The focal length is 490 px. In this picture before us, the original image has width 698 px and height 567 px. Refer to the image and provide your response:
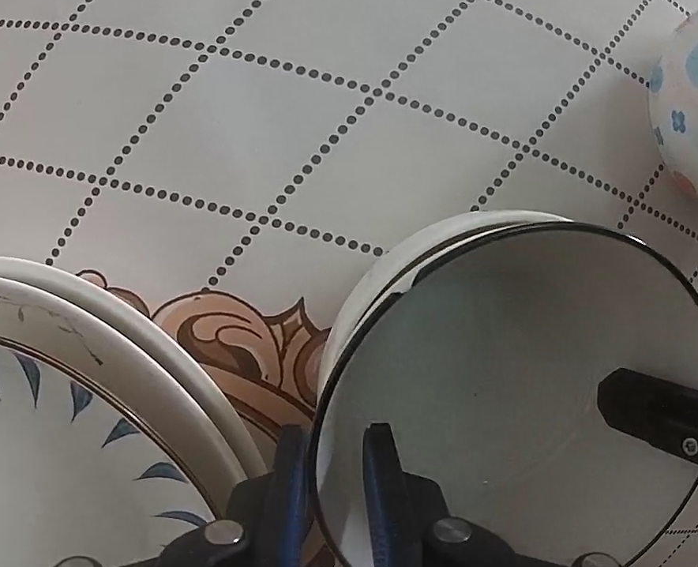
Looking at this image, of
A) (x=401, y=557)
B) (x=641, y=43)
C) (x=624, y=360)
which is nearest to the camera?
(x=401, y=557)

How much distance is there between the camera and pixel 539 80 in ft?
0.581

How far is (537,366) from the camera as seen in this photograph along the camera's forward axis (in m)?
0.140

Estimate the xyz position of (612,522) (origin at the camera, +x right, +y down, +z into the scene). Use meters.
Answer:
(0.086, 0.076, 0.126)

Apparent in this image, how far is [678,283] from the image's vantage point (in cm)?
10.3

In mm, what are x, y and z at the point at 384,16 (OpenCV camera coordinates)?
(14, -102, 165)

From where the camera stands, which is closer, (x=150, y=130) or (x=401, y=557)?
(x=401, y=557)

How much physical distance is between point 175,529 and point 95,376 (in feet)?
0.254

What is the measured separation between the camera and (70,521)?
163mm

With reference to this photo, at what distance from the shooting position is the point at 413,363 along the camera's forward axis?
5.43 inches

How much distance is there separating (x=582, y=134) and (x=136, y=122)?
7.07 inches

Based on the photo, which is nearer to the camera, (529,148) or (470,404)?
(470,404)

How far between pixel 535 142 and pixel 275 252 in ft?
0.371

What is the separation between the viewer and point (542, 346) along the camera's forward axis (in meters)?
0.138

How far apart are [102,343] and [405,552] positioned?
0.106 meters

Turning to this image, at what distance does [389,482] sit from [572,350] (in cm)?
7.5

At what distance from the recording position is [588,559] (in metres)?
0.066

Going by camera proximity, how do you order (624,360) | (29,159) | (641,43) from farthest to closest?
(641,43)
(29,159)
(624,360)

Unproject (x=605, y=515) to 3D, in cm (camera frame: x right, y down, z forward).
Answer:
(8.5, 7.4, 12.9)

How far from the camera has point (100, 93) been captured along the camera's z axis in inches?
6.14

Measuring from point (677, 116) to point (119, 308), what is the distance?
0.218 metres

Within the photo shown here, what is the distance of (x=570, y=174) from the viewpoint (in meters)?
0.186

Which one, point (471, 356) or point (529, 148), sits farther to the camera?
point (529, 148)
